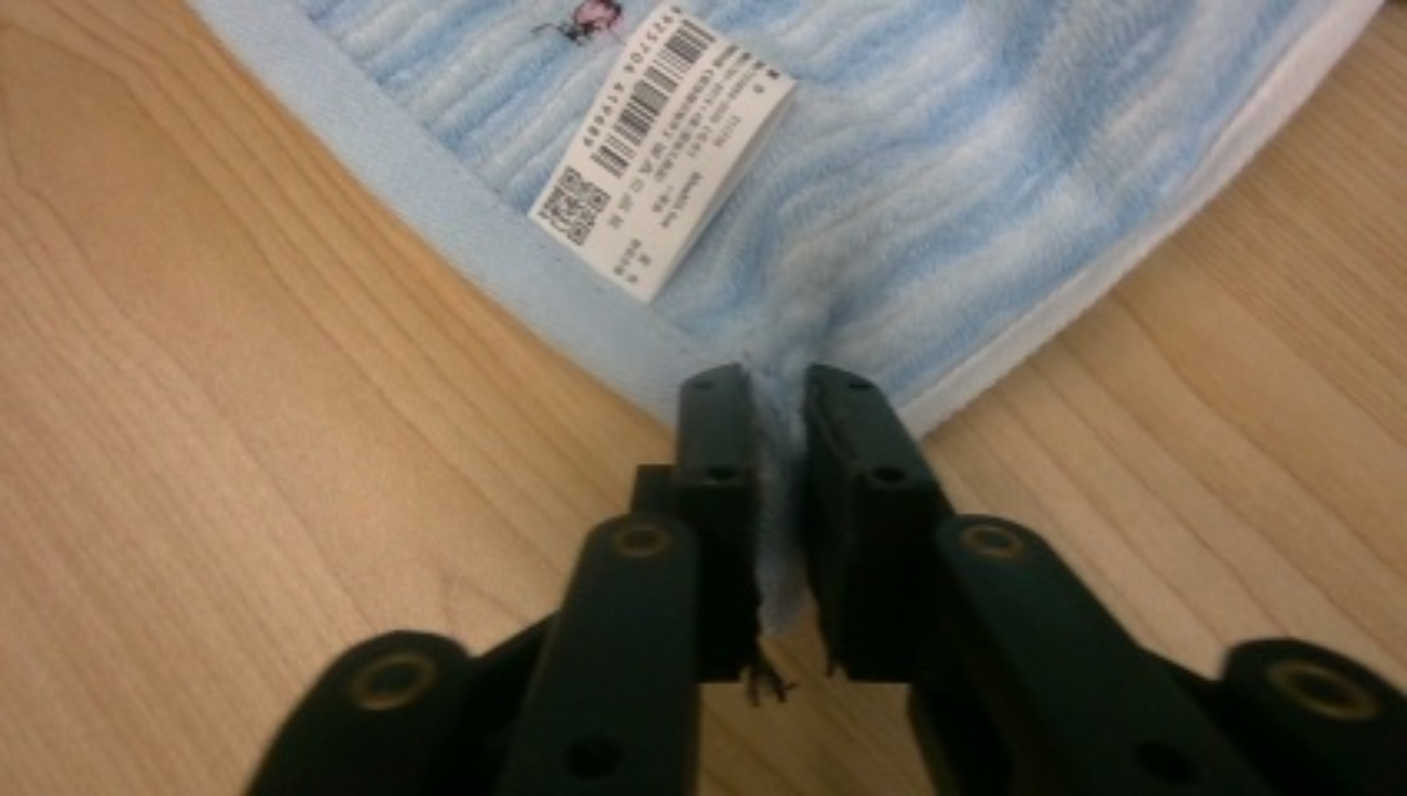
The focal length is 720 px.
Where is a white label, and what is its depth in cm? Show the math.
Position in the image: (662, 154)
Edges: (592, 106), (727, 196)
Size in the image = sqrt((727 - 592)**2 + (196 - 106)**2) = 162 px
Real size ~ 2.7 cm
Distance = focal length * real size / size in the image = 720 * 2.7 / 162 = 12.0 cm
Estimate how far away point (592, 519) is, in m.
0.109
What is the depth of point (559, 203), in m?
0.111
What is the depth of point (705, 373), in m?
0.098
